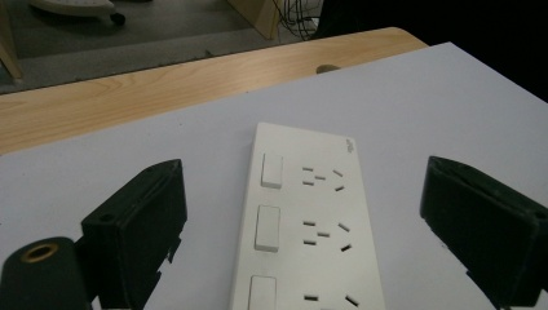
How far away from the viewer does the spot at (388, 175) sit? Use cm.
About 25.3 cm
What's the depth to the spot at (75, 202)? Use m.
About 0.185 m
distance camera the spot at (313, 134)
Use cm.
About 23.1 cm
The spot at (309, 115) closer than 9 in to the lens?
No
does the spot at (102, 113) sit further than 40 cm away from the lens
No
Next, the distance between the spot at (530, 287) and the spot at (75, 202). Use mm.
About 225 mm
